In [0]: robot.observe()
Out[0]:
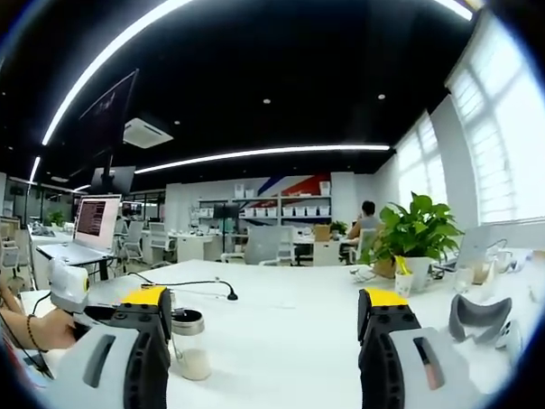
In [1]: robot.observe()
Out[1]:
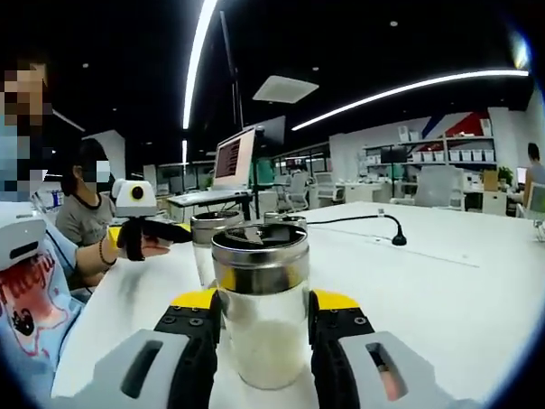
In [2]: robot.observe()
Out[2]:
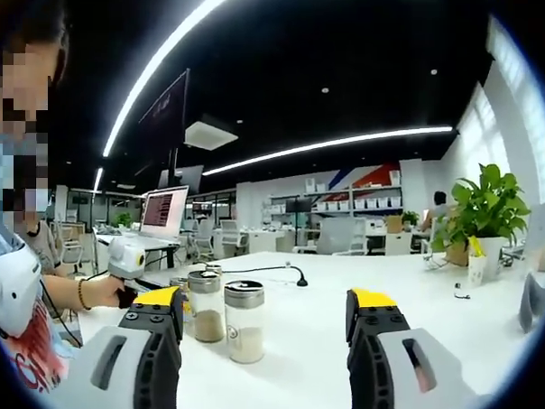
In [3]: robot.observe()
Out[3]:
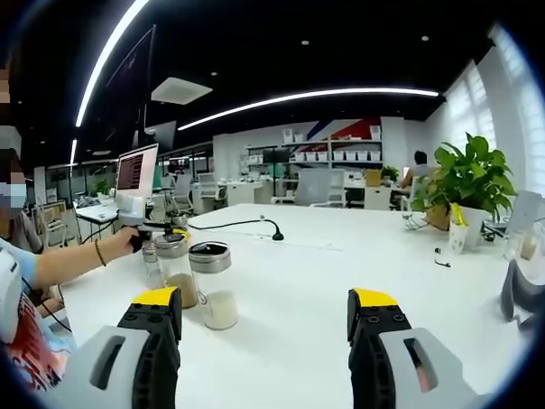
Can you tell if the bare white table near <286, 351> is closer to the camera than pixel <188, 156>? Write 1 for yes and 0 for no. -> 1
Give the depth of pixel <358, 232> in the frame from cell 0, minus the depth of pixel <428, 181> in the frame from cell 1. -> 4.3 feet
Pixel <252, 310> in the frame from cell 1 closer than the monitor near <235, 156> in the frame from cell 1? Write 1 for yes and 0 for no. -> 1
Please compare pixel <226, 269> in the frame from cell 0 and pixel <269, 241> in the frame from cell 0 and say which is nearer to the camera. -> Pixel <226, 269> in the frame from cell 0
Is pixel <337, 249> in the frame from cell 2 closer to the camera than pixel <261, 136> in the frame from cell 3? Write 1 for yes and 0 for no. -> 1
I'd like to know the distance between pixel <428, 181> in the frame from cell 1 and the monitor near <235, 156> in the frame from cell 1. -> ~5.6 feet
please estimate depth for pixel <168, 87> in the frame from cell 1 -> ~8.1 feet
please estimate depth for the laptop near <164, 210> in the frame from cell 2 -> ~2.6 feet
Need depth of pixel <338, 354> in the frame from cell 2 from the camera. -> ~0.7 feet
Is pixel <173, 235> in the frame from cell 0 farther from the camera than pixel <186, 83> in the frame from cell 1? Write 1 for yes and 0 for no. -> 1
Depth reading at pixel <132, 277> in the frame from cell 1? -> ~0.9 feet
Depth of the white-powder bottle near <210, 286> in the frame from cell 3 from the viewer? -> ~0.7 feet
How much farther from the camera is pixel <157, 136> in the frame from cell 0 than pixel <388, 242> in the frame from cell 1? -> 7.9 feet
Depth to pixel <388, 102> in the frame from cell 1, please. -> ~11.4 feet
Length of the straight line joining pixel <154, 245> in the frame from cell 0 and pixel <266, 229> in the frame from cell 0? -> ~9.0 feet
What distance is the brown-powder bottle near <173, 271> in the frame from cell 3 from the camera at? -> ~0.8 feet
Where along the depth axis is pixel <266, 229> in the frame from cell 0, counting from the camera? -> ~6.9 feet
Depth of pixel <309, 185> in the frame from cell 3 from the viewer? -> ~6.8 feet
